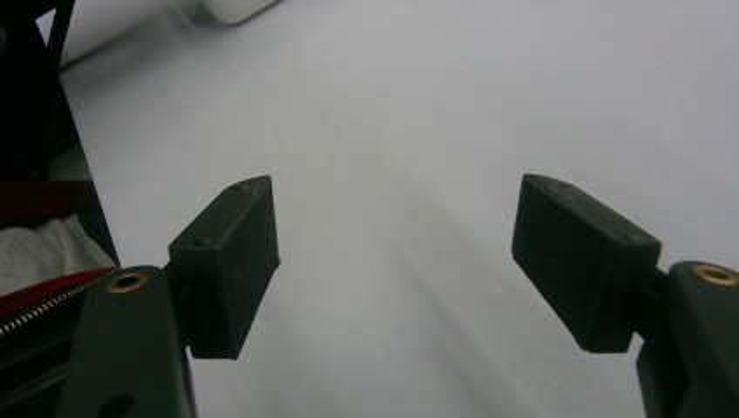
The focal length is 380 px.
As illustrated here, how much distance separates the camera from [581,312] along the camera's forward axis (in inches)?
3.17

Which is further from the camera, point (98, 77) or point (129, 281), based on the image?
point (98, 77)

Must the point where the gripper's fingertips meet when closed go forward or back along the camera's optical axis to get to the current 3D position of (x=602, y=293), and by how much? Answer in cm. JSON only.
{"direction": "back", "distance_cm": 3.8}

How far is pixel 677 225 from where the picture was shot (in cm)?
16.6

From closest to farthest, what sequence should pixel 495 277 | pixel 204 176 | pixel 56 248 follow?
1. pixel 495 277
2. pixel 204 176
3. pixel 56 248

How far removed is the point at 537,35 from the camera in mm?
246

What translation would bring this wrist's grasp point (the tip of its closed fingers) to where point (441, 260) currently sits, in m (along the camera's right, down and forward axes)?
(0.026, 0.018, 0.068)

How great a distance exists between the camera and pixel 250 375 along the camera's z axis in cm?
17.0

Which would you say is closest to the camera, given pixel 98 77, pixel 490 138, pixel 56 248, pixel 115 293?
pixel 115 293

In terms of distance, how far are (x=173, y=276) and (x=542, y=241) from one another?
0.274 ft

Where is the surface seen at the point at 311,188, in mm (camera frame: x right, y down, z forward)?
(-33, -11, 219)

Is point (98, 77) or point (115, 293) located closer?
point (115, 293)

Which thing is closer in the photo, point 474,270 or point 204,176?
point 474,270

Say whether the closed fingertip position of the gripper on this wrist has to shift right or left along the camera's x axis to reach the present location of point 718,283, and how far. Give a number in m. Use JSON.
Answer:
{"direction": "right", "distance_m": 0.052}

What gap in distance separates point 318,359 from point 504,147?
0.145 metres

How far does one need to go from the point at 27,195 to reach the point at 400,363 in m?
0.341

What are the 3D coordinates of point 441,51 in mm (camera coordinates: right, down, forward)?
(50, -107, 258)

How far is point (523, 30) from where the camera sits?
0.252 m

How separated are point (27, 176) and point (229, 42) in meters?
0.240

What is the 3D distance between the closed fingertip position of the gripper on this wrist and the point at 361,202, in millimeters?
96

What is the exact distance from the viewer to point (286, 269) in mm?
196

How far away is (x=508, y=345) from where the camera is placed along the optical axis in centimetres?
15.5

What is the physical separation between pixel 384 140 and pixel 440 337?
118mm

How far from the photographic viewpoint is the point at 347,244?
195 millimetres

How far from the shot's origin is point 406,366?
159mm

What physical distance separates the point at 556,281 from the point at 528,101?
16.0 centimetres

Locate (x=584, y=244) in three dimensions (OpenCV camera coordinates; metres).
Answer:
(0.045, 0.008, 0.079)
